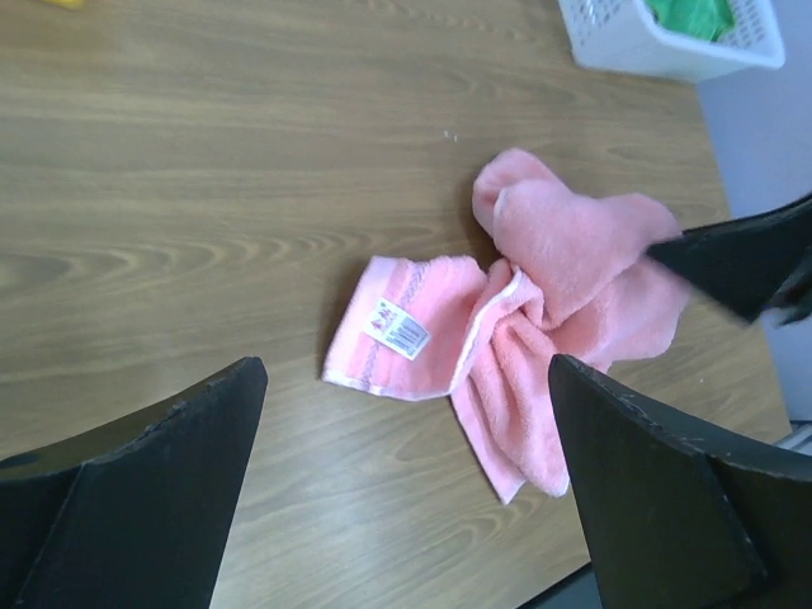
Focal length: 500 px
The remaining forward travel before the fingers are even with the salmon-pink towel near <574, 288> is 6in.
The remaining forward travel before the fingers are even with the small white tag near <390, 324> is 5in.
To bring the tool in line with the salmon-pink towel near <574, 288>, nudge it right.
